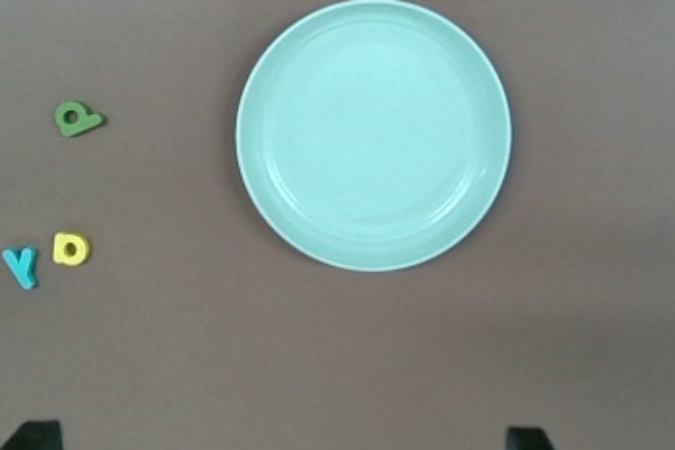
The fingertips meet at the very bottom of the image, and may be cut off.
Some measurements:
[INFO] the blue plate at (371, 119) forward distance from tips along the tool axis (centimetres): 40.1
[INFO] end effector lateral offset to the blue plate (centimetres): right by 3.8
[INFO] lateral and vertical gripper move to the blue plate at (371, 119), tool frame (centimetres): right by 3.8 and up by 5.1
